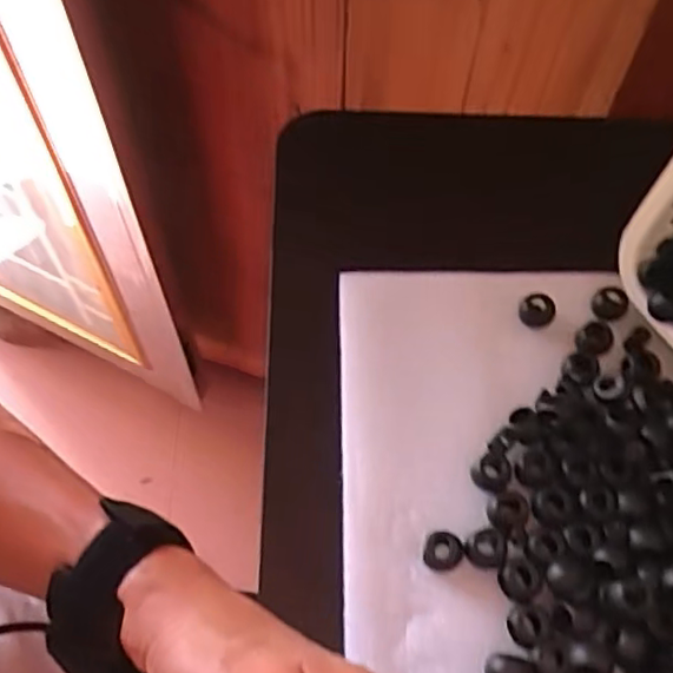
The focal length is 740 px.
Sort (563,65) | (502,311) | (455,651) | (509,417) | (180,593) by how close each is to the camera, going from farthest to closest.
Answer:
(563,65)
(502,311)
(509,417)
(455,651)
(180,593)

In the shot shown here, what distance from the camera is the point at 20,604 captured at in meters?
0.369

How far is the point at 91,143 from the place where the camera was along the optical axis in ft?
2.259

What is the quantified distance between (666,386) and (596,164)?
18.5 cm

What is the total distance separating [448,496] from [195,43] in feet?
1.620

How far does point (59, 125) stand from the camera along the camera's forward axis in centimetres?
68.4

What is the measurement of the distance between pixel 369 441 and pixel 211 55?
44.5cm

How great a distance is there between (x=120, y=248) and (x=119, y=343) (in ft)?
0.804

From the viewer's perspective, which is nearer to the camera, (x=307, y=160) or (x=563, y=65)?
(x=307, y=160)

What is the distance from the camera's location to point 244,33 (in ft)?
2.063

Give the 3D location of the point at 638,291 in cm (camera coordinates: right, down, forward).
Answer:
(14.4, -2.1, 35.2)

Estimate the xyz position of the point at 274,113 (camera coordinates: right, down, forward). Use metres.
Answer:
(-0.055, -0.199, 0.695)

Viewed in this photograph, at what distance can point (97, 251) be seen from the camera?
841 millimetres

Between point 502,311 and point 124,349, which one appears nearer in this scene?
point 502,311

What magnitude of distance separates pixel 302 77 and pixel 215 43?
9.55 inches

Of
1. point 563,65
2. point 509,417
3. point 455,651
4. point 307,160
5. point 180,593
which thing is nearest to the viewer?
point 180,593

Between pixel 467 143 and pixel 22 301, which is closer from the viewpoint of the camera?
pixel 467 143

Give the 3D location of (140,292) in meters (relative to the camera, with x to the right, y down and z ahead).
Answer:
(-0.222, -0.048, 0.867)

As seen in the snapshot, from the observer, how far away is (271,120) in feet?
2.308

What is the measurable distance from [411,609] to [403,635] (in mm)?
11

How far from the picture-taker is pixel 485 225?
53.0 cm

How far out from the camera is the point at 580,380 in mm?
346

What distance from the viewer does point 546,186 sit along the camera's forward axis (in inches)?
19.50
